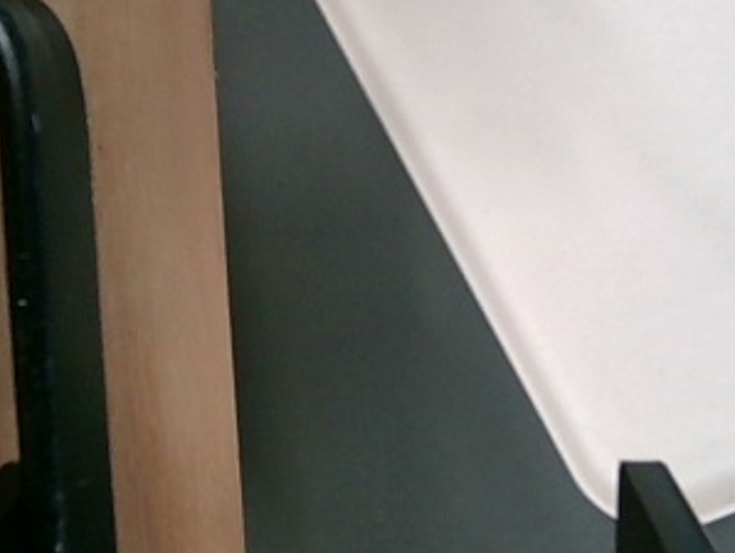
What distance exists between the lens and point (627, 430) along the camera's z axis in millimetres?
384

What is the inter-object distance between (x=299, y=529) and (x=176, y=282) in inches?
10.21

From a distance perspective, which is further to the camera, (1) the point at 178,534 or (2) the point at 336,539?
(2) the point at 336,539

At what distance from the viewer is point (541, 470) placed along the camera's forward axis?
0.40 m

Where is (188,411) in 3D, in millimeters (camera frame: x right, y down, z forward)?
(-40, 30, 221)

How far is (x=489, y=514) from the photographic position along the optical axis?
0.42m

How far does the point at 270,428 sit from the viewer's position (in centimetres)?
45.0

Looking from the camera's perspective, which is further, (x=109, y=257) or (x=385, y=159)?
(x=385, y=159)

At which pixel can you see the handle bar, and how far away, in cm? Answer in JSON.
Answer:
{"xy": [55, 302], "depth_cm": 13.0}

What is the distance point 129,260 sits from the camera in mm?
206

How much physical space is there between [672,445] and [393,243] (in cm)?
13.8

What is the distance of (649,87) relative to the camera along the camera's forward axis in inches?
14.02

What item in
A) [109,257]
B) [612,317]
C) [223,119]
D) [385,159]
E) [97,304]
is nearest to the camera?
[97,304]

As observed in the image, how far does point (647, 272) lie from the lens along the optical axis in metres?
0.37

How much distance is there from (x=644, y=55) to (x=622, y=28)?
0.045ft

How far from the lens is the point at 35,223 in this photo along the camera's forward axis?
130 mm

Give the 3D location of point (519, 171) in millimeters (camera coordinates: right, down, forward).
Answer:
(61, -43, 381)

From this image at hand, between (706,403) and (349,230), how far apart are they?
16.1 centimetres
